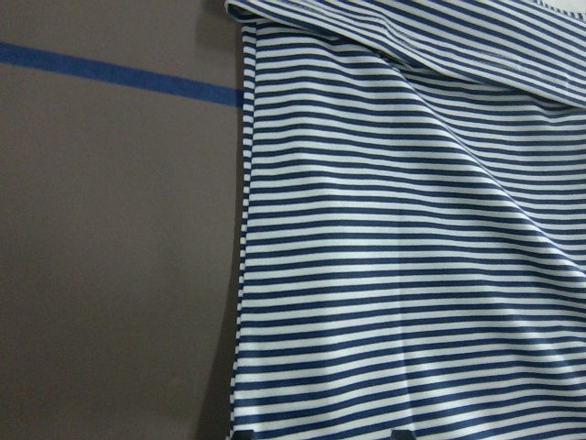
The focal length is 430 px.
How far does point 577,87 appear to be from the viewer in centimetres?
28.8

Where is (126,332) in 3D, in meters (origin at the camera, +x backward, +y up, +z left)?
(-0.182, -0.047, 0.071)

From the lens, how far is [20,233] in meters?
0.18

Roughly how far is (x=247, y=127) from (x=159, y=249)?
2.93 inches

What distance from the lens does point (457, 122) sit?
260 millimetres

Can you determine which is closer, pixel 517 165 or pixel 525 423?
pixel 525 423

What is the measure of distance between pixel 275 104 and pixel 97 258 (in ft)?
0.37

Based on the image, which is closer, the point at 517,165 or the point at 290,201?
the point at 290,201

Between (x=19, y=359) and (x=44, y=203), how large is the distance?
0.06 meters

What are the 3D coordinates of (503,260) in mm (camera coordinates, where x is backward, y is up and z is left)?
(-248, -22, -122)

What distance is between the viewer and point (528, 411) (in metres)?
0.23

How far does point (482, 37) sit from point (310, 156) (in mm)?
149

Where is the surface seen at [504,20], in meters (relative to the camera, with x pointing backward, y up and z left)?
(-0.274, 0.130, -0.136)

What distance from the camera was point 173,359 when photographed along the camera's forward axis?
185 mm

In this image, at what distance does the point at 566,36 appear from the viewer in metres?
0.29

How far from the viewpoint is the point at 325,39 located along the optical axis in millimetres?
234

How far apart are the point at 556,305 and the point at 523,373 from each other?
4.7 cm

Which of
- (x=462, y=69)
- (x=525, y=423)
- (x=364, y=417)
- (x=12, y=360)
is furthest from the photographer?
(x=462, y=69)

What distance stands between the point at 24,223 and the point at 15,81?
0.07m

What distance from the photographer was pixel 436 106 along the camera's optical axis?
0.830 ft

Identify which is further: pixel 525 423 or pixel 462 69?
pixel 462 69

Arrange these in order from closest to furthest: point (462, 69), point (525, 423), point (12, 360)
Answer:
point (12, 360), point (525, 423), point (462, 69)

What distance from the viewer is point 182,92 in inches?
8.29
